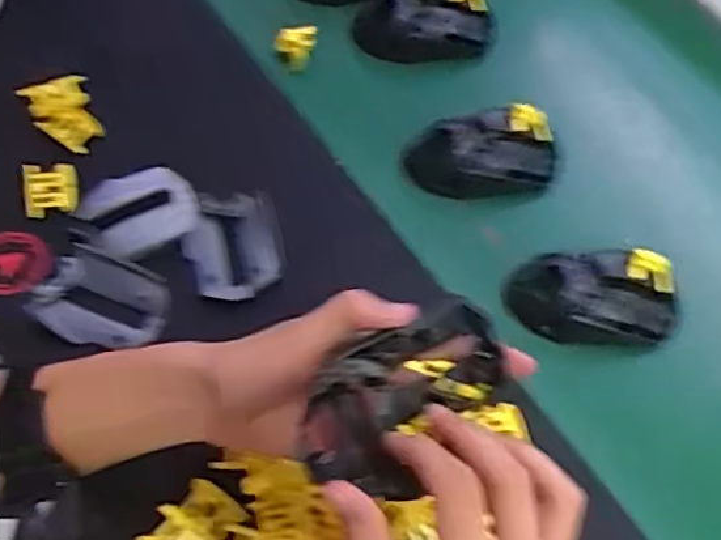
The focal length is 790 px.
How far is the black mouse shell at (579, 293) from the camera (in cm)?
53.8
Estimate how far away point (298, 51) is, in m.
0.63
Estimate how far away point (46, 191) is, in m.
0.54
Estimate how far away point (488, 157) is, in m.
0.57
